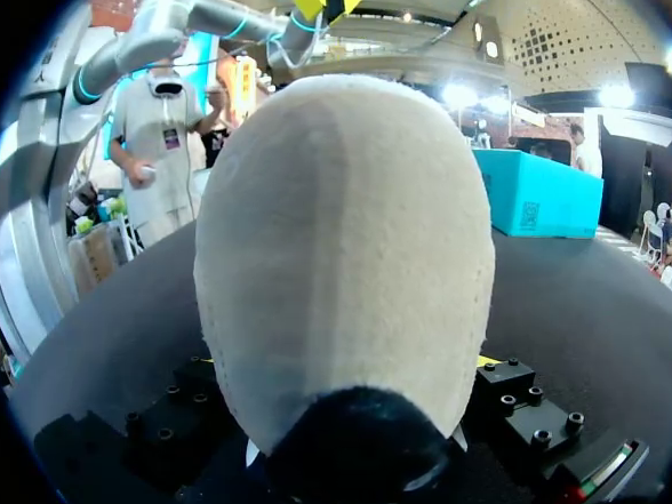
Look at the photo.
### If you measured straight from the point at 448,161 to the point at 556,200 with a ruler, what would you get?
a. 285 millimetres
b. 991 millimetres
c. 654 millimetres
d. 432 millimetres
d

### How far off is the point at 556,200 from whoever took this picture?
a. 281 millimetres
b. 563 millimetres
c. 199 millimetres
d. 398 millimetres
a

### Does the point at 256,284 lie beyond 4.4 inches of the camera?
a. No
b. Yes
a

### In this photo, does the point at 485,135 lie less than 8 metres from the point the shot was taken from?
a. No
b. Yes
b

